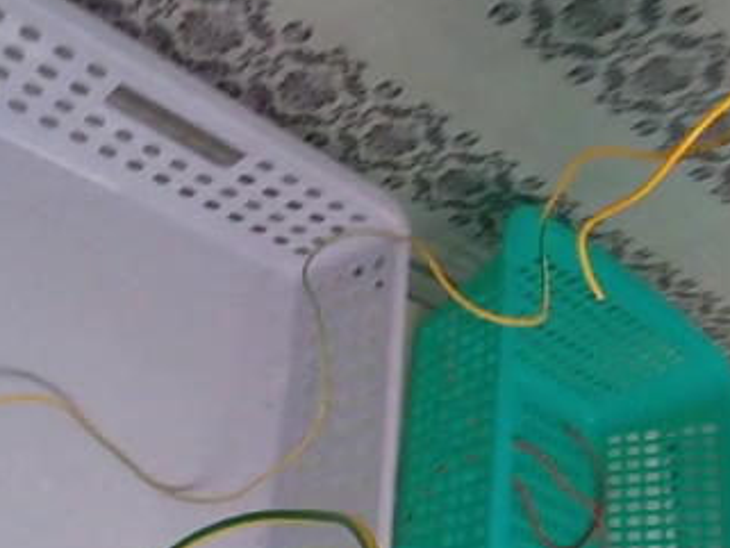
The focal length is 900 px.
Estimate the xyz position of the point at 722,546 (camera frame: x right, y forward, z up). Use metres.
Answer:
(0.236, 0.575, -0.180)

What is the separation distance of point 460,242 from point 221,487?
0.25m

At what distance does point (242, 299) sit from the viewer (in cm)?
48.0

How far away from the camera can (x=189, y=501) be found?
1.370ft

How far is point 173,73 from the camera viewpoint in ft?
1.28

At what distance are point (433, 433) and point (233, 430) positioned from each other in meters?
0.12

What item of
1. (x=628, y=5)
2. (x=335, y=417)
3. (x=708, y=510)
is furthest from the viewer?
(x=708, y=510)

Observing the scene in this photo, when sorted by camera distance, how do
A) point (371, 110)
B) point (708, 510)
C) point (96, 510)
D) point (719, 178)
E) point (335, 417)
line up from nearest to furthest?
point (96, 510) < point (335, 417) < point (371, 110) < point (719, 178) < point (708, 510)

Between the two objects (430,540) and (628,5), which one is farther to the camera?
(430,540)

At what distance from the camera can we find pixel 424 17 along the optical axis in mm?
422

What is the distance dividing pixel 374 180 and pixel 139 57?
190mm

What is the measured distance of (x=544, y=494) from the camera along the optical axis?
0.61 meters

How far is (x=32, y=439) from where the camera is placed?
376 millimetres

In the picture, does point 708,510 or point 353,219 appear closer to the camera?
point 353,219

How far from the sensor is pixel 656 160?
51.2cm

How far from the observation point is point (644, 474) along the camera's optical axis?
63.2 centimetres

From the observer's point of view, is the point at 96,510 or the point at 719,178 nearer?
the point at 96,510

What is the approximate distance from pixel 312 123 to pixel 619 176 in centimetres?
18.1

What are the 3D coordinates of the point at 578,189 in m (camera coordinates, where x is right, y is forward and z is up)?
(0.128, 0.543, 0.049)

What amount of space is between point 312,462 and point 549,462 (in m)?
0.22

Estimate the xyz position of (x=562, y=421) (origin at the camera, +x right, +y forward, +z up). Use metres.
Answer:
(0.144, 0.647, -0.108)

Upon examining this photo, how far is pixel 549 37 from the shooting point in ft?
1.41

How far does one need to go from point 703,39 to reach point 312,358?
245mm
